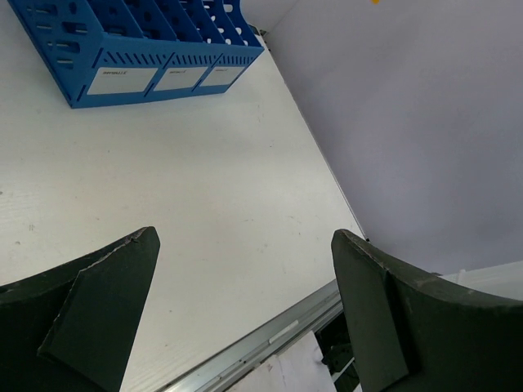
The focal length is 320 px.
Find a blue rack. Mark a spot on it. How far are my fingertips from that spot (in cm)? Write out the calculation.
Where the fingertips would meet: pixel (243, 235), depth ≈ 14.9 cm
Blue rack: pixel (111, 52), depth ≈ 35.9 cm
Forward = object depth - fingertip depth = 35.9 - 14.9 = 21.0 cm
Right of the fingertips ≈ -15.7 cm
Down from the fingertips ≈ -18.2 cm
Distance = √(forward² + right² + down²) = √(21.0² + (-15.7)² + (-18.2)²) = 31.9 cm
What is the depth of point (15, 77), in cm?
38.3
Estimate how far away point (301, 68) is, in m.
0.90
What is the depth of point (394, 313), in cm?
8.2
